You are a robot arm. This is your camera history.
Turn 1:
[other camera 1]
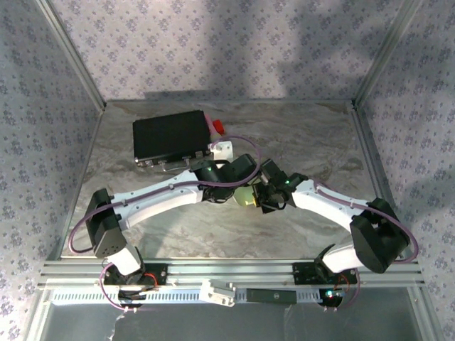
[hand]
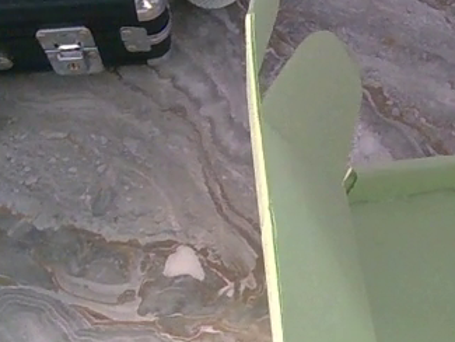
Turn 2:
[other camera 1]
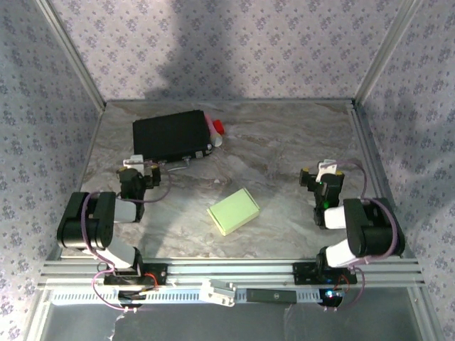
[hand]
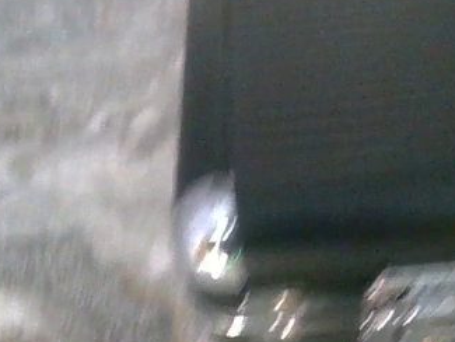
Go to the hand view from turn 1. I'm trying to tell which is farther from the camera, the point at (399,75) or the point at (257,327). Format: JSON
{"estimate": "point at (399,75)"}
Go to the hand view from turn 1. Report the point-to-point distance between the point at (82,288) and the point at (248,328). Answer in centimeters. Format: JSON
{"estimate_cm": 9}
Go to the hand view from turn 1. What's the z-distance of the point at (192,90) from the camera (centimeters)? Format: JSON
{"estimate_cm": 33}
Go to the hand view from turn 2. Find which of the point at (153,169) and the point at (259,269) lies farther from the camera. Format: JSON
{"estimate": "point at (153,169)"}
